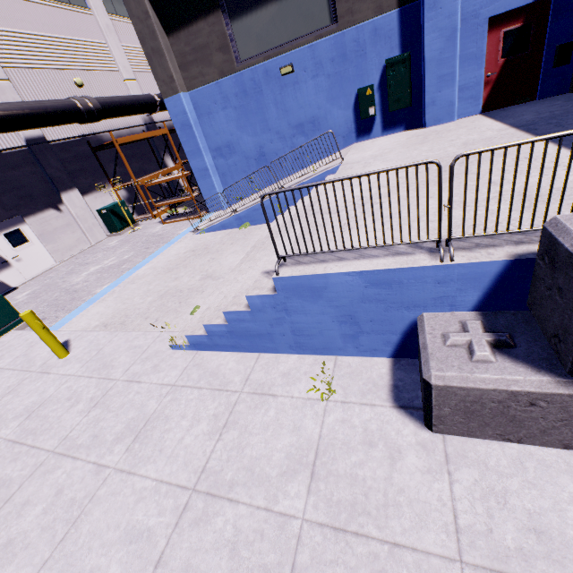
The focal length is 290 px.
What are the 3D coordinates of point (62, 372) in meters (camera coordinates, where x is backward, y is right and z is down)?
(-5.67, -4.44, 1.71)

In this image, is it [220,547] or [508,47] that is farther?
[508,47]

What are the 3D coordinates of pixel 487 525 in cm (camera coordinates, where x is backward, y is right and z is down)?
(-226, 159, 189)

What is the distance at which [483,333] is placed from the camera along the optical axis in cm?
273

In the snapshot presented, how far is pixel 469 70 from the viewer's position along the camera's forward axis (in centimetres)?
911

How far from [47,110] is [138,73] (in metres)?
9.22

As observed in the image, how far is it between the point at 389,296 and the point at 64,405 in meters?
5.49

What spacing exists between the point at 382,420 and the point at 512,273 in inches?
79.4

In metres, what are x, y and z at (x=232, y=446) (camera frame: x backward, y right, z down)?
(-3.40, -0.64, 1.90)

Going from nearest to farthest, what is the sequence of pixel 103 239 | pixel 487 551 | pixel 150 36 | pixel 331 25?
pixel 487 551
pixel 331 25
pixel 150 36
pixel 103 239

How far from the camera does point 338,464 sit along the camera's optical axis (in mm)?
2930

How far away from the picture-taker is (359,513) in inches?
100

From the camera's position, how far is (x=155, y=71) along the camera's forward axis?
38.2ft

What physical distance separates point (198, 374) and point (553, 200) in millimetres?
5367

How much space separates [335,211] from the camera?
5195 millimetres

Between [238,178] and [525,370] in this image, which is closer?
[525,370]

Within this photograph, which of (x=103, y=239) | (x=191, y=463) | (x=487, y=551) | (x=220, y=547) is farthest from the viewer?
(x=103, y=239)

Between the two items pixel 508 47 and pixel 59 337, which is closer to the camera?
pixel 59 337

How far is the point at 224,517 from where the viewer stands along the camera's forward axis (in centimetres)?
279

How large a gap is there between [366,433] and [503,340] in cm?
165

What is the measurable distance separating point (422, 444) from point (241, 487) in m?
1.91

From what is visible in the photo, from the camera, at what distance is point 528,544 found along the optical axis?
83.5 inches

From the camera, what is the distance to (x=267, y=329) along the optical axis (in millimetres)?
4273
